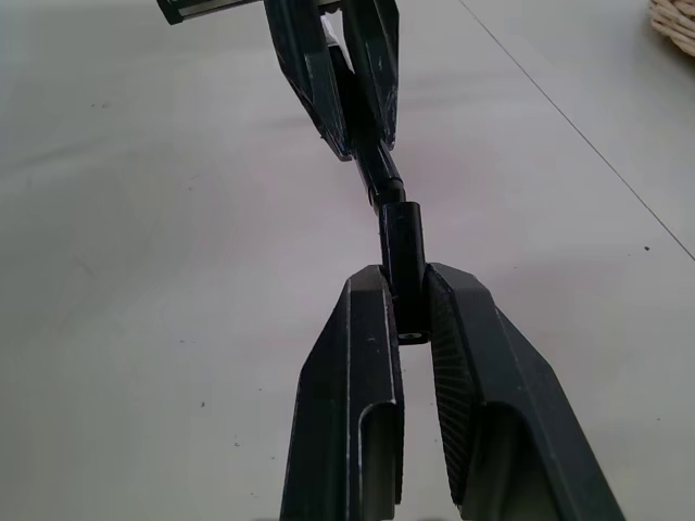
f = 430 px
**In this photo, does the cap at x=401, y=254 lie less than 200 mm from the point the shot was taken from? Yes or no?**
yes

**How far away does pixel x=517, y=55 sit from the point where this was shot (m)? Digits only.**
0.356

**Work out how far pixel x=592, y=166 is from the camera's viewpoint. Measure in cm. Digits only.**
27.9

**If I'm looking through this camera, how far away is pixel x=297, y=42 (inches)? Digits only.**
4.7

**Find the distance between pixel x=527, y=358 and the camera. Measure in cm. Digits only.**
6.5

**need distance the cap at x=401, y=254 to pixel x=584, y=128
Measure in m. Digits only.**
0.273

